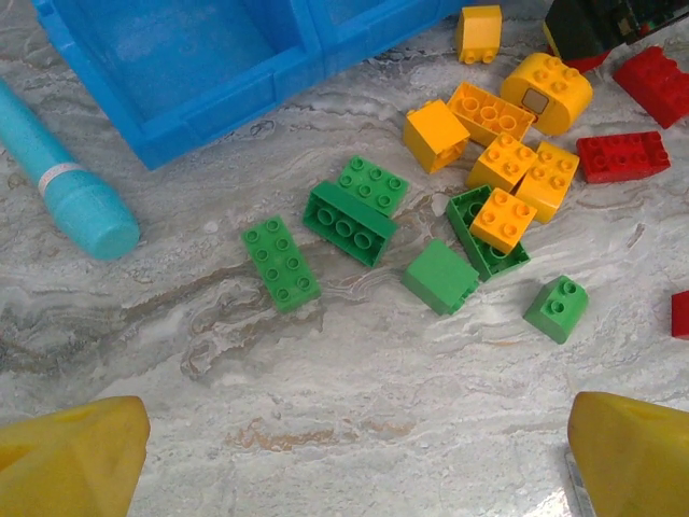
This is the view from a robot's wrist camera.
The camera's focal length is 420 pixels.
<question>lateral offset of the blue tray at (180, 72) from the end effector's fingertips. Give it in inches. Format: JSON Count right as positive.</question>
<answer>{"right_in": -6.0}</answer>
<question>wrist view, fingers at the blue tray at (180, 72), up or down? Format: JSON</question>
<answer>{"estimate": "up"}</answer>
<question>From the fingertips, how far forward (along the gripper axis) is the orange lego at (434, 135) (inches)? Format: JSON</question>
<answer>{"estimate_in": 9.9}</answer>
<question>What left-right and up-down translation of the end effector aligns it with the orange lego at (434, 135), leaving depth alone (inches)? Format: JSON Positive means right and down.</question>
<answer>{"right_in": 2.3, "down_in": -0.8}</answer>
<question>How far is the orange-yellow brick at (503, 164) from the end of the gripper fingers (inches)? Format: JSON</question>
<answer>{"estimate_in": 9.9}</answer>
<question>Estimate the distance between the fingertips and the teal tube. Give it in inches. Format: JSON</question>
<answer>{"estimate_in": 10.5}</answer>
<question>distance from camera to the blue tray at (180, 72) (inches)? Format: JSON</question>
<answer>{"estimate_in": 14.3}</answer>
